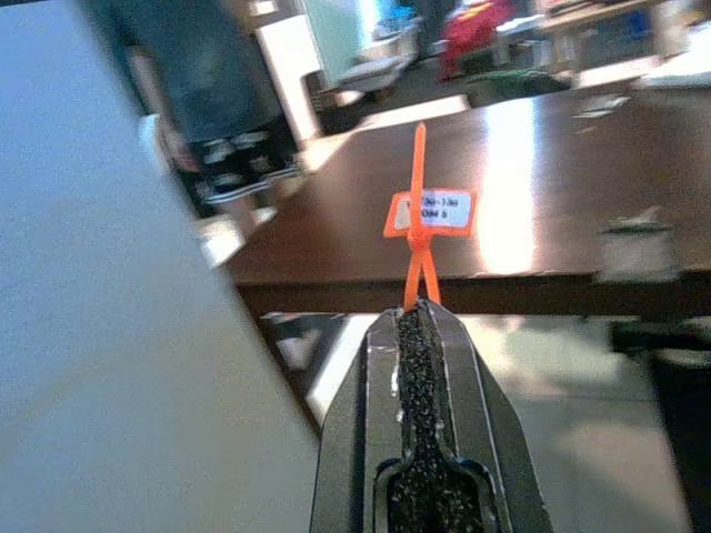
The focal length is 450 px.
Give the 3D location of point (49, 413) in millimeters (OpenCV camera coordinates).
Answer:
(-183, 87, 266)

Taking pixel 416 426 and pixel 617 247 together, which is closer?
pixel 416 426

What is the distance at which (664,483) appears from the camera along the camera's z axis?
0.852 metres

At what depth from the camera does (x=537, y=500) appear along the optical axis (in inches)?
2.45

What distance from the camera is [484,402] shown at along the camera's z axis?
0.073 m

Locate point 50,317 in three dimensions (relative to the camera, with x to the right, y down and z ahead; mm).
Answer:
(-188, 31, 274)

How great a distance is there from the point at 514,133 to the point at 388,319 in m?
0.815

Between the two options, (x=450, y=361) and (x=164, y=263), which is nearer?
(x=450, y=361)

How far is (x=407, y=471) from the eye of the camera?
6.5 centimetres

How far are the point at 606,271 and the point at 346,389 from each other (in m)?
0.412

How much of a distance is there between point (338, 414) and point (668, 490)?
1.034 metres

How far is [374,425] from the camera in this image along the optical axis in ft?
0.231

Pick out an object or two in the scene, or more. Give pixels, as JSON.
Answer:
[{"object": "orange zip tie", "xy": [419, 222]}]

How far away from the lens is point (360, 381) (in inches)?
3.17

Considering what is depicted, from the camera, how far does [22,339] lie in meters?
0.259

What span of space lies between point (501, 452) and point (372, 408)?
2.0 centimetres

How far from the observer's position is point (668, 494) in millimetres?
834
